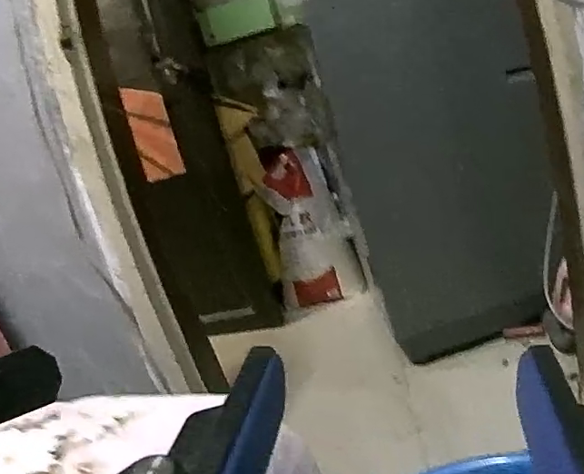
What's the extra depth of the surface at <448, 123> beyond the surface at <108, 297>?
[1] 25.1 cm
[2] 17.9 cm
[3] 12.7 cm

[1] 25.1 cm

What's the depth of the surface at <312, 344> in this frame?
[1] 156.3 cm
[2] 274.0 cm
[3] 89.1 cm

[1] 156.3 cm

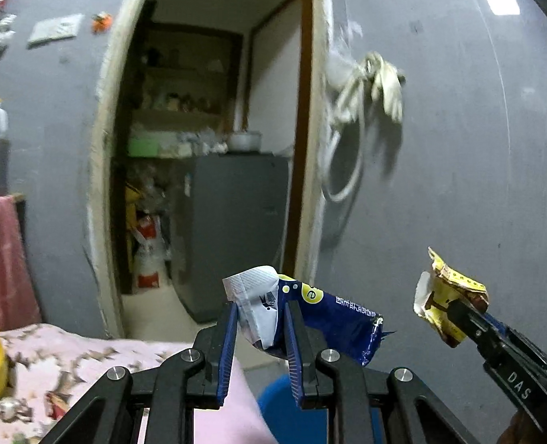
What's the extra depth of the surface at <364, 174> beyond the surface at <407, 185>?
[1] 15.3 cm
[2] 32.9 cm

[1] 15.3 cm

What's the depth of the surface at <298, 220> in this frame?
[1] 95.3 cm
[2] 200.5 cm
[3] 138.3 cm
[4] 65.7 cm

[1] 95.3 cm

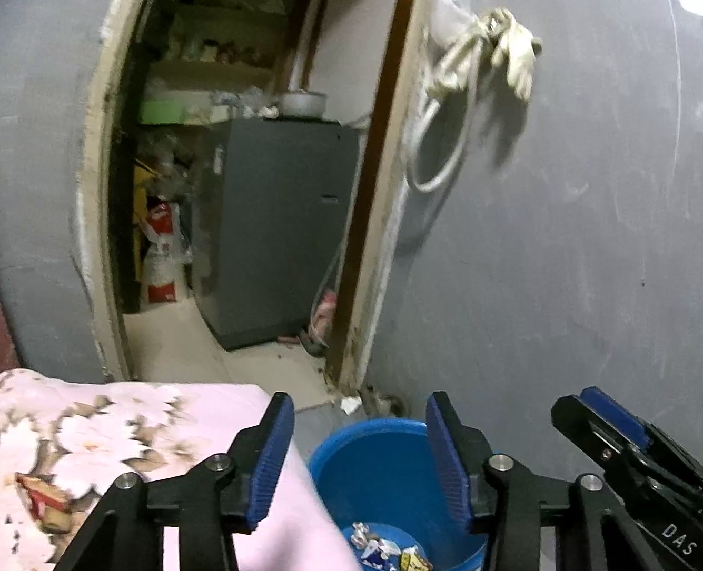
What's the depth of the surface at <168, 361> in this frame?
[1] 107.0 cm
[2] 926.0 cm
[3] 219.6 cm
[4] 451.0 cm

[1] 107.0 cm

